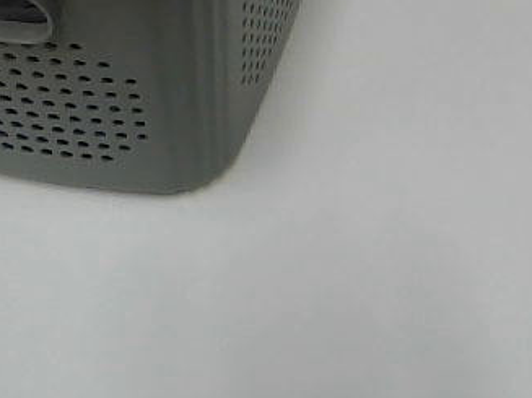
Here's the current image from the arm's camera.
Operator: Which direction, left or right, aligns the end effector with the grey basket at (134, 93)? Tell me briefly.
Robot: Looks like left.
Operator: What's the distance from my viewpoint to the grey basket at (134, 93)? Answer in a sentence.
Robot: It's 0.352 m away.
